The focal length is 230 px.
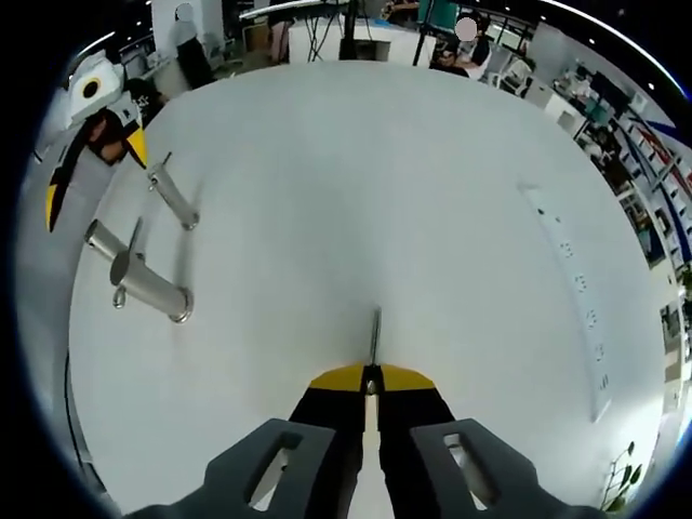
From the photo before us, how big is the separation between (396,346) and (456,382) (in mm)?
47

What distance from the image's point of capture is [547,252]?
176 mm

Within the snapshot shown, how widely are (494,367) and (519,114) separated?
58.3cm

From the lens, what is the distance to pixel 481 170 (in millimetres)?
214

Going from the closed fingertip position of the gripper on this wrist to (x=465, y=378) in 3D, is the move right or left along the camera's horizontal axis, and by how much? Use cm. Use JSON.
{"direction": "right", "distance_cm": 6.3}

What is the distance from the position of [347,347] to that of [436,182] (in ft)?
0.526

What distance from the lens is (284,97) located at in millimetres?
255

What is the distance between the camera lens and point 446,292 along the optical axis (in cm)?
14.7

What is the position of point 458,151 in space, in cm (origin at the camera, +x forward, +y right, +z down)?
(22.4, 11.4, -13.0)

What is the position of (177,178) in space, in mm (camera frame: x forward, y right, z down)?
(173, -193, -91)

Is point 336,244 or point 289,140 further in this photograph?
point 289,140

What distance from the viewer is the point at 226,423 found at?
0.095 meters

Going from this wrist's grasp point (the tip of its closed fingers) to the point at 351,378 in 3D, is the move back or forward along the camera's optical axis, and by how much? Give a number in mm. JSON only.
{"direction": "back", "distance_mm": 32}

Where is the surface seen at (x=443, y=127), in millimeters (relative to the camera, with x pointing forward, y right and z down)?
(248, 110, -181)

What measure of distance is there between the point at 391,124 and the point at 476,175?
0.113 meters

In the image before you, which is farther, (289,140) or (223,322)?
(289,140)

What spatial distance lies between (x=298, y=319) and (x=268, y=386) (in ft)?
0.147

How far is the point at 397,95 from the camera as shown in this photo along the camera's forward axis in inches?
11.04

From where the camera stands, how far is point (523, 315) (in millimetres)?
144

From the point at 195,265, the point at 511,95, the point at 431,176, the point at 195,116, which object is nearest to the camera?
the point at 195,265

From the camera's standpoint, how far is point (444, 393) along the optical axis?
11.8 cm

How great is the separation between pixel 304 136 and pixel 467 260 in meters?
0.196

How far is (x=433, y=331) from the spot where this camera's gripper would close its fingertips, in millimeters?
47

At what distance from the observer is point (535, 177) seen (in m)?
0.233

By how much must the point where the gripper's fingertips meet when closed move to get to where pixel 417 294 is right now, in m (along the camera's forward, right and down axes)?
(0.019, 0.033, -0.043)

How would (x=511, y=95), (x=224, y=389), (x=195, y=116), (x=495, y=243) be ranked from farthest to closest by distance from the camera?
(x=511, y=95) → (x=195, y=116) → (x=495, y=243) → (x=224, y=389)

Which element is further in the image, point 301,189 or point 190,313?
point 301,189
